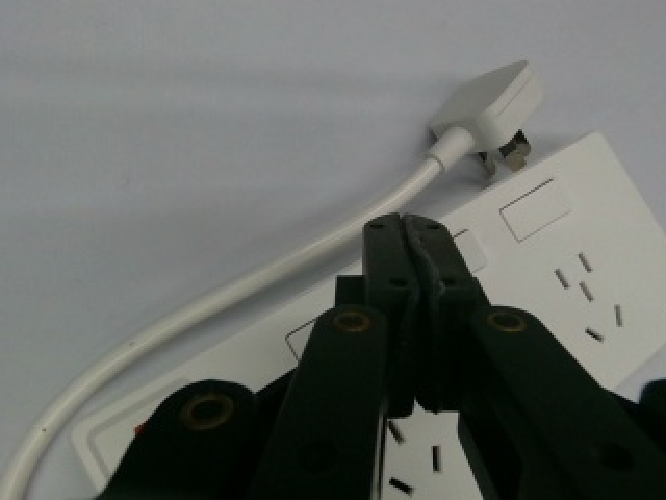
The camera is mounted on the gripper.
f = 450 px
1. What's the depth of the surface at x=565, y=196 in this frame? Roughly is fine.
It's about 16 centimeters away.
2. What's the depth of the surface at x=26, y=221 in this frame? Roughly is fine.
It's about 16 centimeters away.
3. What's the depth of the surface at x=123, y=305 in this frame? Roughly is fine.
It's about 16 centimeters away.
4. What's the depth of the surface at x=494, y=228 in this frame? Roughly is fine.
It's about 16 centimeters away.
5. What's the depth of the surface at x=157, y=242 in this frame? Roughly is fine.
It's about 16 centimeters away.
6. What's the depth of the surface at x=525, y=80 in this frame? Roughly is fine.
It's about 16 centimeters away.
